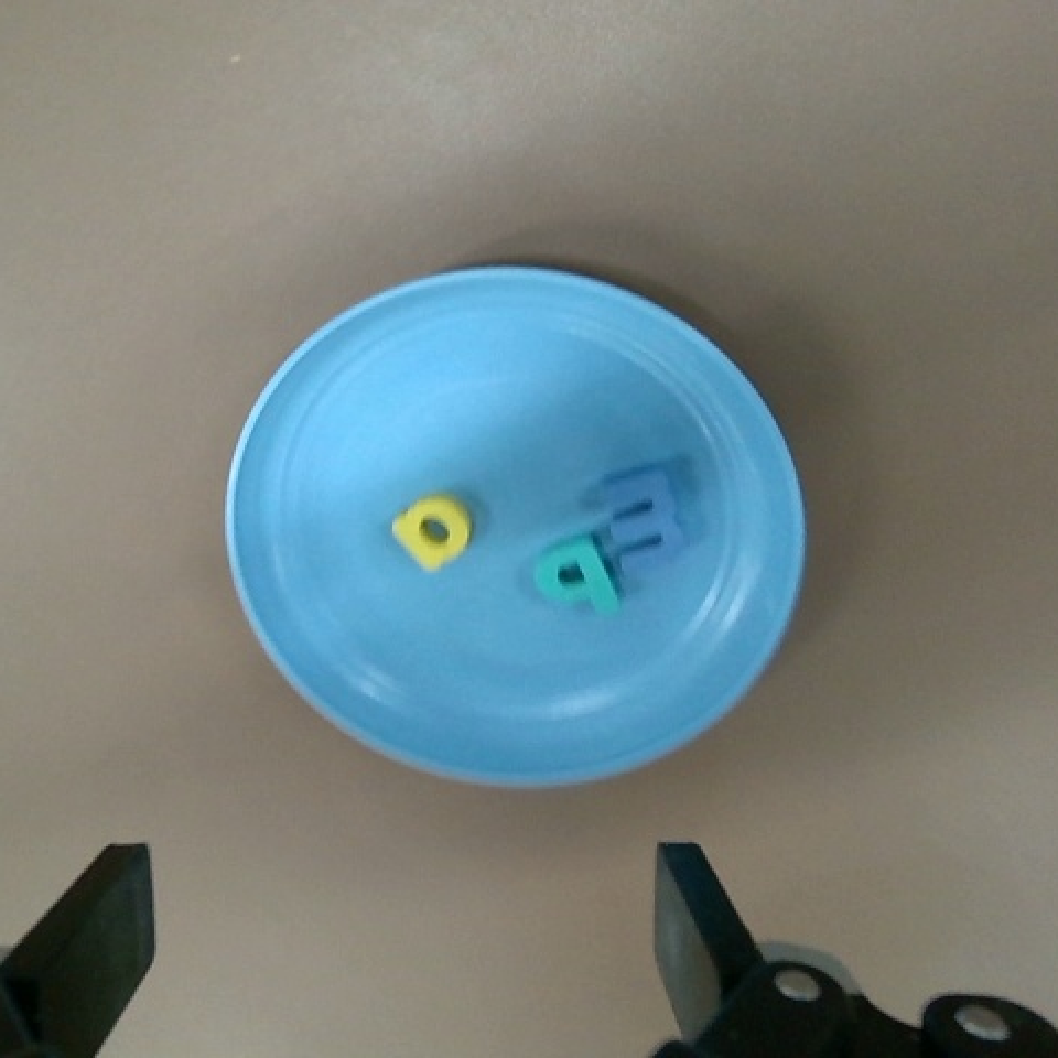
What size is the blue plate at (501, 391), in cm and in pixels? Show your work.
True size ≈ 19.4 cm
Opposite edges: (228, 526), (803, 526)
Size in the image = 803 - 228 = 575 px
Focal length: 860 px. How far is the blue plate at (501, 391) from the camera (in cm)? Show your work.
Depth = focal length * true size / size in the image = 860 * 19.4 / 575 = 29.0 cm
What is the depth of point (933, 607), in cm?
30.3
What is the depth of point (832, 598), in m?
0.307
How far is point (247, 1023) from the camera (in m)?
0.460
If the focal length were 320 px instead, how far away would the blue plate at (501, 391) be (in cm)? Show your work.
Depth = focal length * true size / size in the image = 320 * 19.4 / 575 = 10.8 cm
